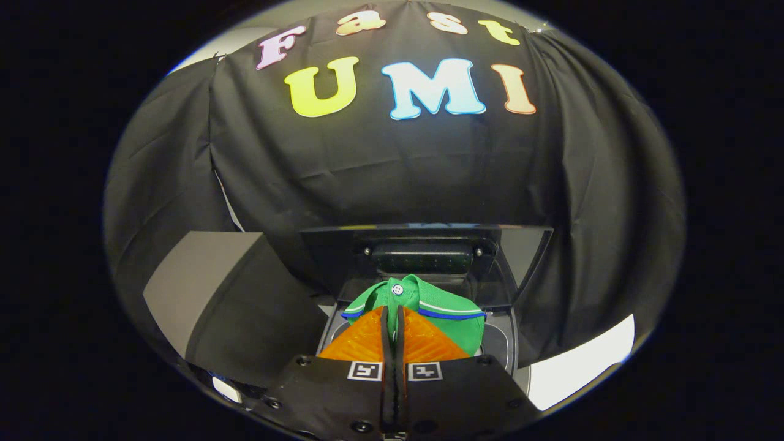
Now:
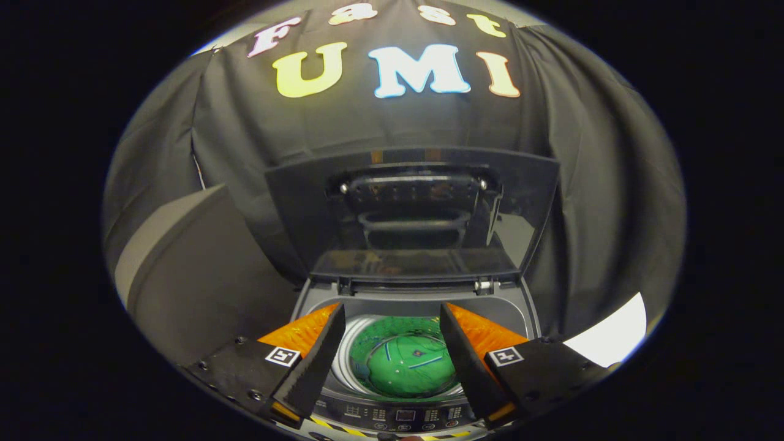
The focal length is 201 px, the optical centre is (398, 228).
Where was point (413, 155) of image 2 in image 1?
[421, 229]
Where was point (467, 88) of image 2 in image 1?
[481, 109]
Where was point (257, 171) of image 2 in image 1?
[280, 190]
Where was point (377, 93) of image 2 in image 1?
[393, 114]
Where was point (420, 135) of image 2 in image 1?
[436, 158]
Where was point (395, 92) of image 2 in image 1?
[410, 114]
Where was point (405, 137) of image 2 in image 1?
[422, 160]
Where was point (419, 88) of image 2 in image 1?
[434, 109]
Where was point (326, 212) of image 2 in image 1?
[352, 263]
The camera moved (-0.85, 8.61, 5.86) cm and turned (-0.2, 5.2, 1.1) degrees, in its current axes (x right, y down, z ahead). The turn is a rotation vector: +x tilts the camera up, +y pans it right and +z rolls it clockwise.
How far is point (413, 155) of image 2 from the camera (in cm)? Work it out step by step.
In image 1: (421, 229)
Lens distortion: too large to triangulate
Depth by eye ~ 19.1 cm
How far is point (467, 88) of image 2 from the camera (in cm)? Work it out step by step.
In image 1: (481, 109)
Lens distortion: too large to triangulate
Depth by eye ~ 56.8 cm
